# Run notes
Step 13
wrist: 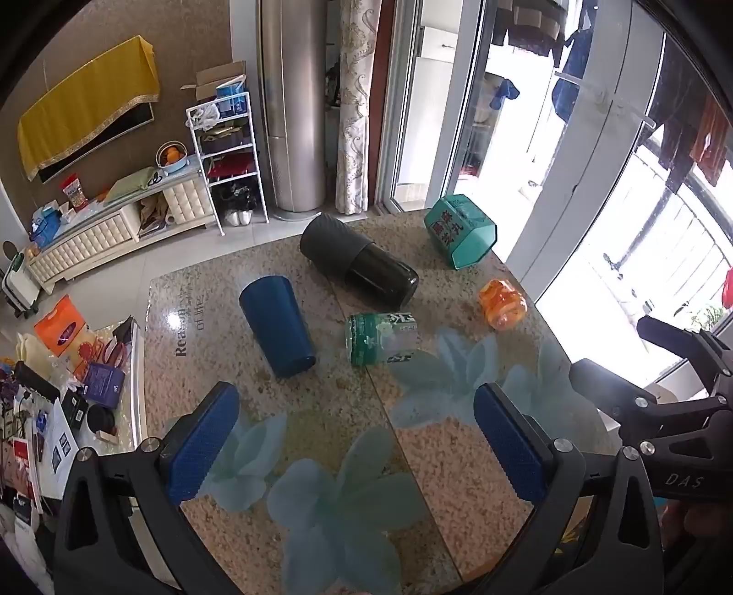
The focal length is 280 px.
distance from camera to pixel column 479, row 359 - 38 cm
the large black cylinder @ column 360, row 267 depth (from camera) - 38 cm
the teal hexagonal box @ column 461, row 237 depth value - 41 cm
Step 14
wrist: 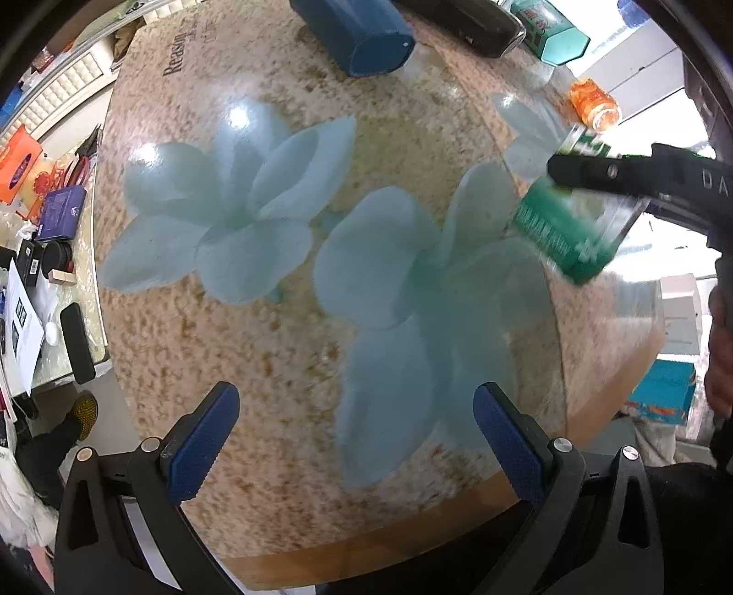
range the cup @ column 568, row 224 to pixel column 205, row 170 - 22 cm
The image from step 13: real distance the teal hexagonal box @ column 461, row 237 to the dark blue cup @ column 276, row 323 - 30 cm
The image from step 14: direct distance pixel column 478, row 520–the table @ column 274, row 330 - 23 cm
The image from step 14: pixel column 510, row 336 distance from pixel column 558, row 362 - 7 cm
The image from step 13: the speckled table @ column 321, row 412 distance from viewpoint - 33 cm
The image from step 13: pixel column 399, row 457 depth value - 30 cm
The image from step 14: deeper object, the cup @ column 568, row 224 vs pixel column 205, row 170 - pixel column 205, row 170
